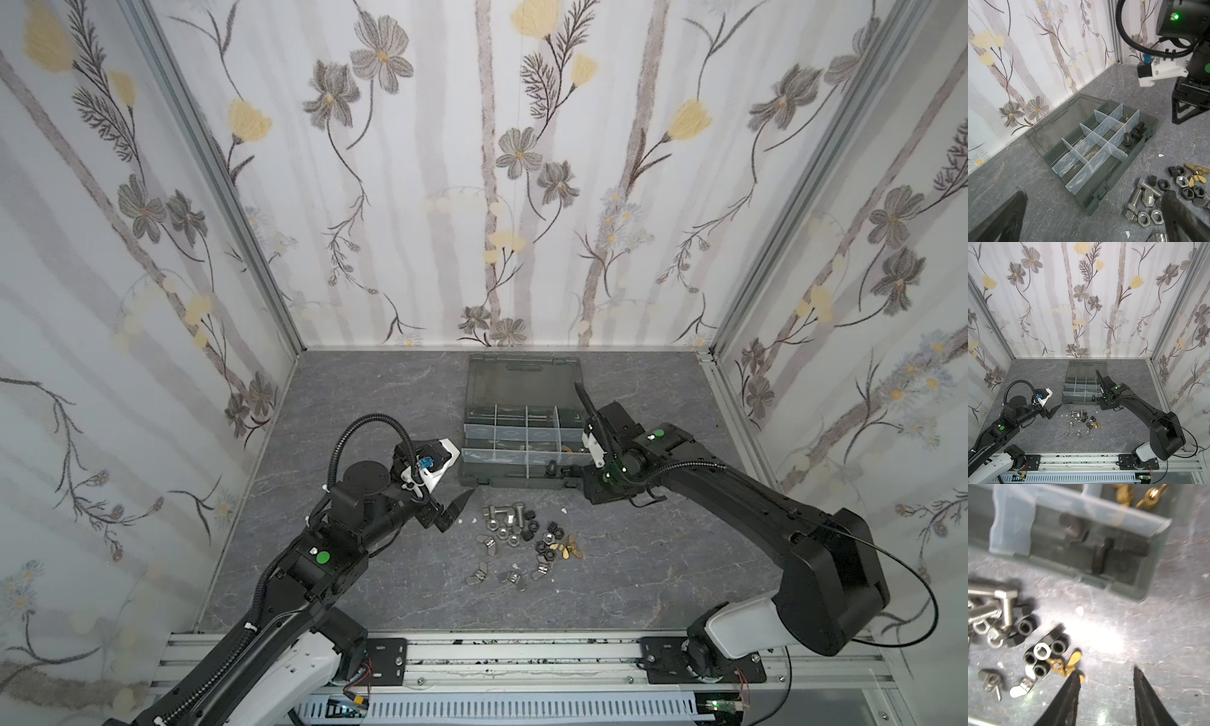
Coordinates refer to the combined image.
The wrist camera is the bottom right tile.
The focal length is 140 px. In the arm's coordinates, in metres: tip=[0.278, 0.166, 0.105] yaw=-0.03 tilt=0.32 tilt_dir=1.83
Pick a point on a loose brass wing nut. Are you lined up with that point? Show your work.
Loose brass wing nut: at (1058, 664)
Spot straight below the gripper: (1110, 627)
Gap right in the image ≈ -0.076 m
Gap up in the image ≈ -0.056 m
Image right, in the arm's axes = (cos(yaw), sin(yaw)) = (cos(-0.03), sin(-0.03)) = (1.000, -0.030)
Image up, in the arm's axes = (-sin(yaw), cos(yaw)) = (0.030, 1.000)
Move = gap right × image right + gap up × image up = -0.076 × (1.000, -0.030) + (-0.056) × (0.030, 1.000) = (-0.078, -0.054) m
Goal = tip + move = (0.278, 0.166) + (-0.078, -0.054) = (0.200, 0.112) m
Length of the move = √((-0.078)² + (-0.054)²) = 0.095 m
Lined up (within 0.02 m)? 0.095 ≥ 0.02, so no
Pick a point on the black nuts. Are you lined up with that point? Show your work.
Black nuts: at (1041, 670)
Spot straight below the gripper: (1110, 627)
Gap right in the image ≈ -0.104 m
Gap up in the image ≈ -0.066 m
Image right, in the arm's axes = (cos(yaw), sin(yaw)) = (cos(-0.03), sin(-0.03)) = (1.000, -0.030)
Image up, in the arm's axes = (-sin(yaw), cos(yaw)) = (0.030, 1.000)
Move = gap right × image right + gap up × image up = -0.104 × (1.000, -0.030) + (-0.066) × (0.030, 1.000) = (-0.106, -0.063) m
Goal = tip + move = (0.278, 0.166) + (-0.106, -0.063) = (0.172, 0.103) m
Length of the move = √((-0.106)² + (-0.063)²) = 0.123 m
Lined up (within 0.02 m)? 0.123 ≥ 0.02, so no
